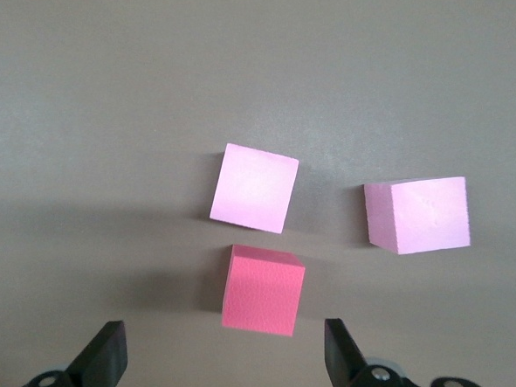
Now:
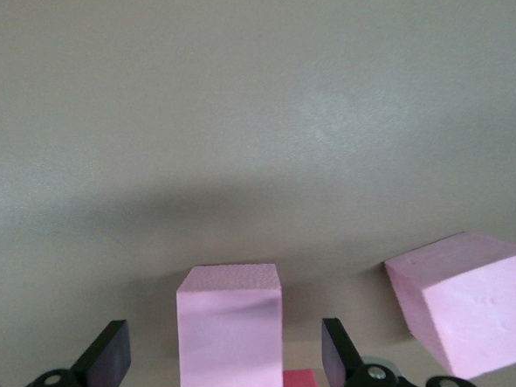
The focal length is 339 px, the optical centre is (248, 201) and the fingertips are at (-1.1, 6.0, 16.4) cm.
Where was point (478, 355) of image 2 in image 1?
[415, 239]
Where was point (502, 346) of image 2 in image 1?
[431, 236]
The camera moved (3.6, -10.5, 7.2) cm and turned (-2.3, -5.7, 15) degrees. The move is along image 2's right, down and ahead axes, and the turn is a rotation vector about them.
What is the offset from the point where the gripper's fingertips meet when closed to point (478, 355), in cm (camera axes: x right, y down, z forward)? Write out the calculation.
Same point in image 1: (415, 239)
Lens distortion: small
Corrected for the turn = (415, 239) rotated by (2.3, 5.7, -15) degrees = (461, 176)
Parallax in y = 176 - 355 = -179 px
Pixels from centre = 176 - 201 = -25 px
Depth = (focal length * move down - pixels from centre * move ahead) / parallax = (339 * (-10.5) - (-25) * 7.2) / (-179) = (-3559.5 - (-180)) / (-179) = -3379.5 / (-179) = 18.9 cm
Right of the camera ~ 13.0 cm
Down from the camera ~ 8.7 cm
Offset = (right, down, depth) - fingertips = (13.0, 8.7, 18.9) - (-1.1, 6.0, 16.4) = (14.1, 2.7, 2.5) cm
Between the fingers? no
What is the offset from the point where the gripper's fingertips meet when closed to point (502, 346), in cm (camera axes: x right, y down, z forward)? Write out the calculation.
Same point in image 1: (431, 236)
Lens distortion: small
Corrected for the turn = (431, 236) rotated by (2.3, 5.7, -15) degrees = (478, 168)
Parallax in y = 168 - 346 = -178 px
Pixels from centre = 168 - 201 = -33 px
Depth = (focal length * move down - pixels from centre * move ahead) / parallax = (339 * (-10.5) - (-33) * 7.2) / (-178) = (-3559.5 - (-237.6)) / (-178) = -3321.9 / (-178) = 18.7 cm
Right of the camera ~ 14.2 cm
Down from the camera ~ 8.1 cm
Offset = (right, down, depth) - fingertips = (14.2, 8.1, 18.7) - (-1.1, 6.0, 16.4) = (15.3, 2.1, 2.3) cm
Between the fingers? no
